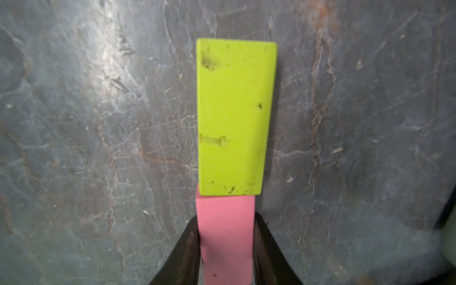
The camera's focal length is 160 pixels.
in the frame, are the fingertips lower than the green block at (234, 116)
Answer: Yes.
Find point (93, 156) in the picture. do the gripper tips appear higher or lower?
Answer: Lower.
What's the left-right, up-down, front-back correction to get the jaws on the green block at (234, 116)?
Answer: 0.1 in right, 2.6 in up, 0.1 in back.
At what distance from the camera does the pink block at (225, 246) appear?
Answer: Approximately 3.3 in.
